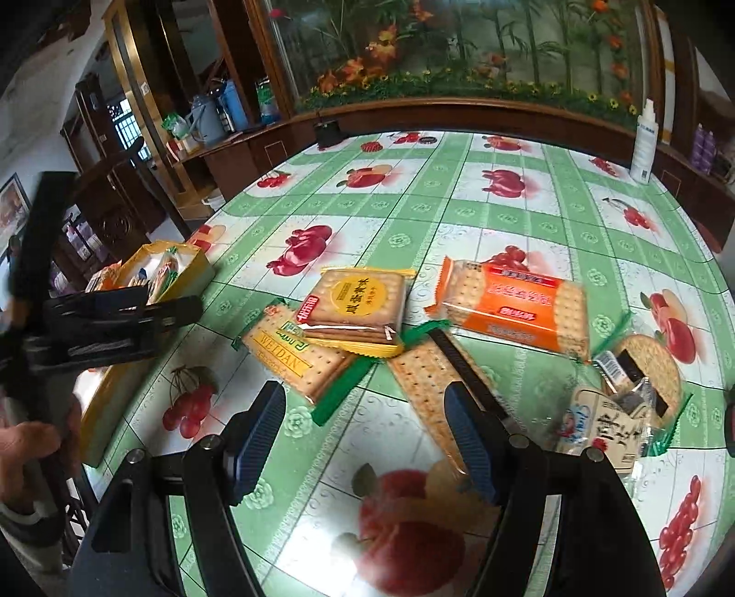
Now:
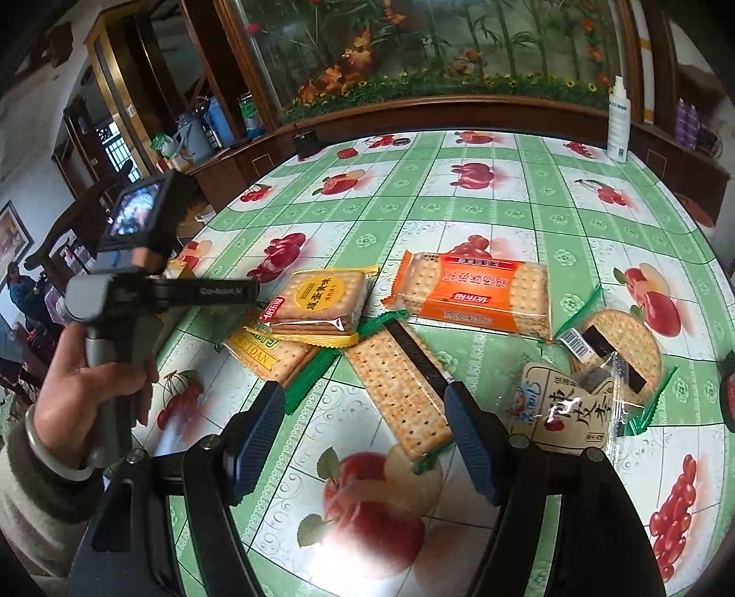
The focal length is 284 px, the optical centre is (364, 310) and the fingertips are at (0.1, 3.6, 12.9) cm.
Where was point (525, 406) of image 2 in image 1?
[575, 428]
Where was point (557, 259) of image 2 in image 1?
[589, 278]
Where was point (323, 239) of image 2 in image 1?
[352, 234]
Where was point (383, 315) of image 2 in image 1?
[426, 324]
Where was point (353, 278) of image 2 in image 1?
[393, 282]
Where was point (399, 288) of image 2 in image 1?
[443, 296]
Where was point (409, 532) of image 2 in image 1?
[448, 551]
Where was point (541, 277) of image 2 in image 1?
[581, 297]
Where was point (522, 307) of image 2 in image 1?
[565, 327]
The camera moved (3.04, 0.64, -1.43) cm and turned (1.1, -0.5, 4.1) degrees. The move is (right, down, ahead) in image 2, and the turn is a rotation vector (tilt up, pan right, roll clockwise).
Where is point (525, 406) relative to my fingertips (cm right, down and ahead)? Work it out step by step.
Match in image 1: (575, 428)
Lens distortion: too large to triangulate
Estimated depth ≈ 11.3 cm
Right of the camera ≈ 7.6 cm
Down from the camera ≈ 4.5 cm
From the fingertips = (right, down, depth) − fingertips = (7.6, 4.5, 11.3) − (0.1, 3.6, 12.9) = (7.5, 0.9, -1.6) cm
Between the fingers? no
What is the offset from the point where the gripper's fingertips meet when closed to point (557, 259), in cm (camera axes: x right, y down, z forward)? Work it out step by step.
Match in image 1: (589, 278)
Lens distortion: too large to triangulate
Estimated depth ≈ 21.0 cm
Right of the camera ≈ 17.4 cm
Down from the camera ≈ -4.7 cm
From the fingertips = (right, down, depth) − fingertips = (17.4, -4.7, 21.0) − (0.1, 3.6, 12.9) = (17.3, -8.3, 8.1) cm
Between the fingers? no
